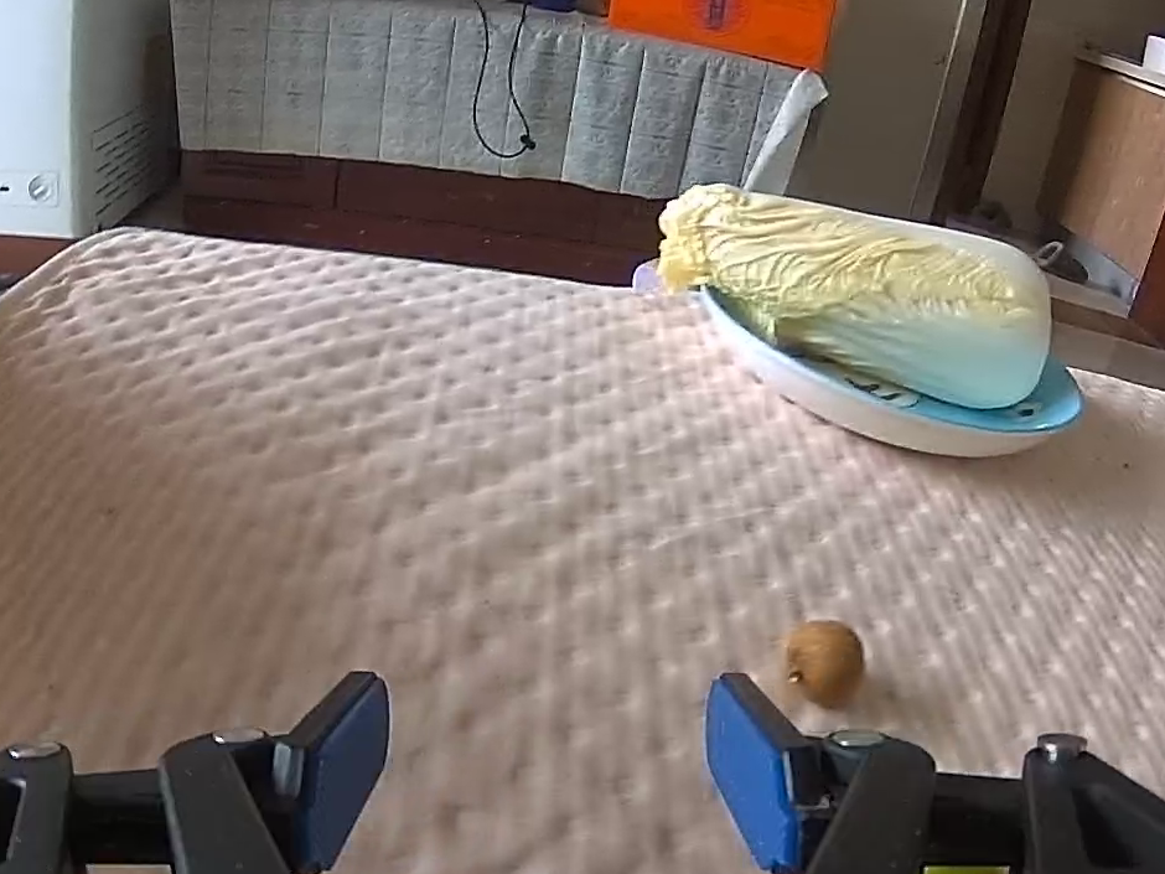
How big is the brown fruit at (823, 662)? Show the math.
Physical span ≈ 2.6 cm
Edge pixels: (821, 618), (826, 709)
Span in the image = √((826 − 821)² + (709 − 618)²) = 91 px
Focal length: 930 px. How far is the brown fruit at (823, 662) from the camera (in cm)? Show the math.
Distance = focal length × physical span / span in the image = 930 × 2.6 / 91 = 26.6 cm
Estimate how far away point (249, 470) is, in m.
0.299
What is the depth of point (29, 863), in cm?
6.8
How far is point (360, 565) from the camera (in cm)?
27.1
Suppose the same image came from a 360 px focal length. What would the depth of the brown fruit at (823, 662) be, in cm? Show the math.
Distance = focal length × physical span / span in the image = 360 × 2.6 / 91 = 10.3 cm
